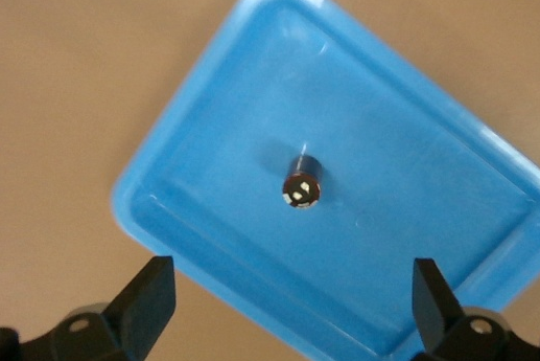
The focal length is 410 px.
Input: State the distance between the gripper fingertips and the blue tray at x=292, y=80. I need it in cm.
Output: about 20.3 cm
Input: Please report the up or down distance, in the wrist camera image, between the gripper's pointing line and the capacitor. I need it in cm.
Output: up by 0.2 cm
Input: Along the approach direction, how far must the gripper still advance to reach the capacitor, in cm?
Output: about 15.1 cm
